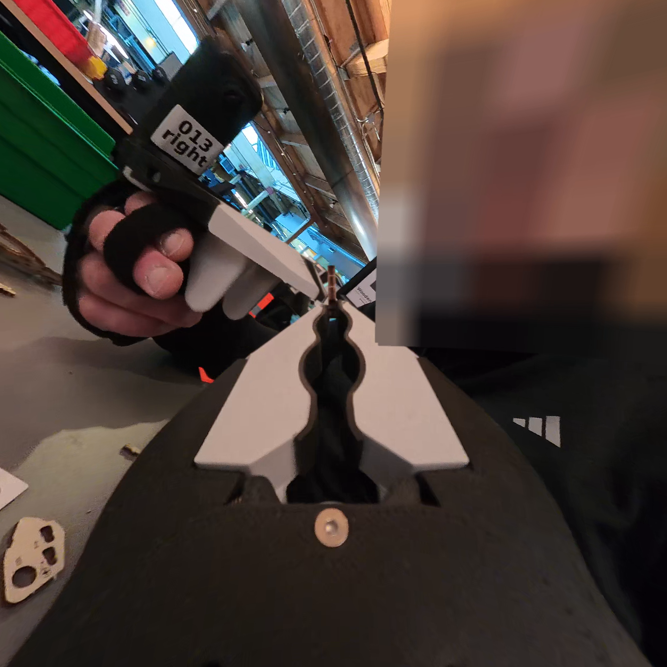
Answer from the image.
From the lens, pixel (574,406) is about twenty-two centimetres away.
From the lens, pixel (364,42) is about three hundred thirty-four centimetres away.
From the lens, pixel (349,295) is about seventy-seven centimetres away.
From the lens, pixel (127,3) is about four hundred thirty-four centimetres away.
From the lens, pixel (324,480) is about twenty-six centimetres away.
